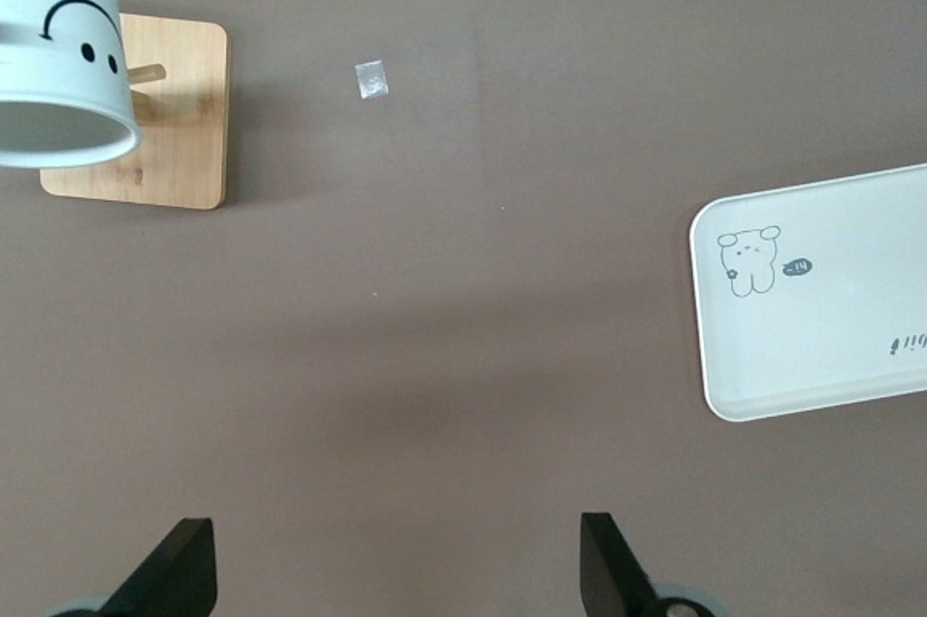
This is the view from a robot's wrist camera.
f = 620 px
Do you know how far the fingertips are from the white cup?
258 millimetres.
